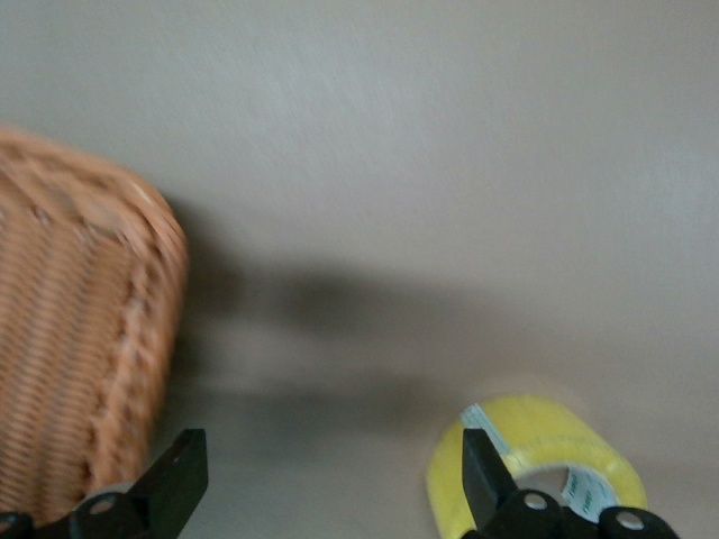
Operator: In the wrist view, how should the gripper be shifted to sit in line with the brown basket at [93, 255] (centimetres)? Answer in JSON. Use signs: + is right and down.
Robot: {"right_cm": -12.4, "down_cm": -6.7}
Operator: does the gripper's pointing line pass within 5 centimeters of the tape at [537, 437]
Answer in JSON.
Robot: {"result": false}
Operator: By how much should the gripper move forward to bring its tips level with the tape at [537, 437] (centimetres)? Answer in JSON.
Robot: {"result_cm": 5.6}
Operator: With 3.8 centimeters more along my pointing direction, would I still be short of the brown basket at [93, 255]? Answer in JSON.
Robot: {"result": true}
